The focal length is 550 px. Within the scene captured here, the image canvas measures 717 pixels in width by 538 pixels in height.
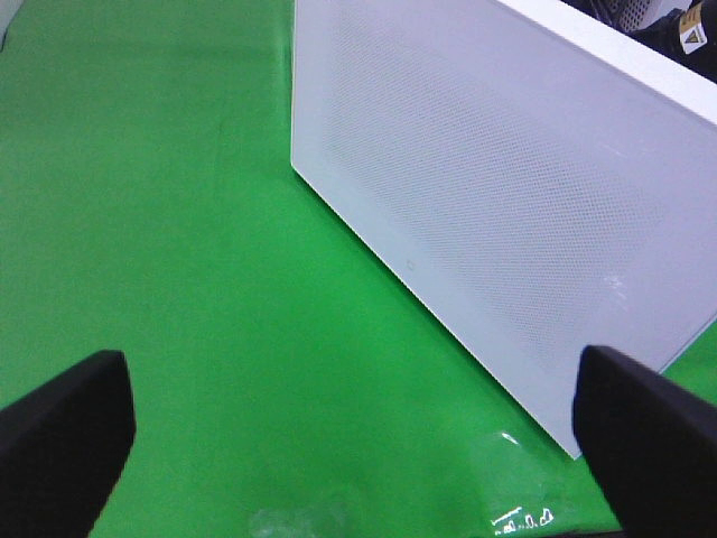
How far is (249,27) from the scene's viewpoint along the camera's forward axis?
72.7cm

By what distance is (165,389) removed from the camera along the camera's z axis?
388 mm

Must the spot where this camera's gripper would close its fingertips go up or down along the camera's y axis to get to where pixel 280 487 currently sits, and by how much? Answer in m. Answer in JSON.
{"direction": "down", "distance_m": 0.120}

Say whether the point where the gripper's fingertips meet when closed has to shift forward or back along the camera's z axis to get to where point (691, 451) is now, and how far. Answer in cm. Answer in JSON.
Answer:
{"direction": "back", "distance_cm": 3.6}

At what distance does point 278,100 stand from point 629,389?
1.883 feet

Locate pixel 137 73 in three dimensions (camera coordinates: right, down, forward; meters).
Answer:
(-0.252, -0.197, 0.641)

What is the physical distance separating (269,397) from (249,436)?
3.0cm

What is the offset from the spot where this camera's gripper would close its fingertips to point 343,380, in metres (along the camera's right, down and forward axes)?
(-0.009, 0.067, 0.281)

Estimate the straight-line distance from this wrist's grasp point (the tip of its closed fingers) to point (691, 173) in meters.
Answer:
0.186

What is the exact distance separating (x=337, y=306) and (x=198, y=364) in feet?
0.374

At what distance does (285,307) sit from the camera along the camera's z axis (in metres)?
0.440

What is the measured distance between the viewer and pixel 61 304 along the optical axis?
42.9 cm

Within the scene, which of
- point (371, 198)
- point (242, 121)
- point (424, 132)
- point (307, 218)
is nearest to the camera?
point (424, 132)

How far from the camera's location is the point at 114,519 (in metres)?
0.332

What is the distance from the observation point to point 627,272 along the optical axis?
0.274 meters

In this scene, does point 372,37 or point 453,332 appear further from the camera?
point 453,332

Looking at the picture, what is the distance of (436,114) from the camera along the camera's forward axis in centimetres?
33.9

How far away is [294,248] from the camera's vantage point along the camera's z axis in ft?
1.582

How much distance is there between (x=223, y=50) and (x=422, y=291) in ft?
1.416

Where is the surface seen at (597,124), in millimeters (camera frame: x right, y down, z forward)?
(111, -55, 256)

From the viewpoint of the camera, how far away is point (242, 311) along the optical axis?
1.428 feet

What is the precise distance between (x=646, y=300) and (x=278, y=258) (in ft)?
0.953

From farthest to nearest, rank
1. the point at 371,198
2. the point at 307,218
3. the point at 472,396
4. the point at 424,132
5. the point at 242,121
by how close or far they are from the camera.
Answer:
the point at 242,121, the point at 307,218, the point at 371,198, the point at 472,396, the point at 424,132

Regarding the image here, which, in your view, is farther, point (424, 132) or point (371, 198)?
point (371, 198)

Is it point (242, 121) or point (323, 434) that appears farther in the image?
point (242, 121)

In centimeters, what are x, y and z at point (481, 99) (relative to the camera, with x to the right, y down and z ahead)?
(6.9, -8.0, 30.6)

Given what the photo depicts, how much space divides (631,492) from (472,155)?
0.810 ft
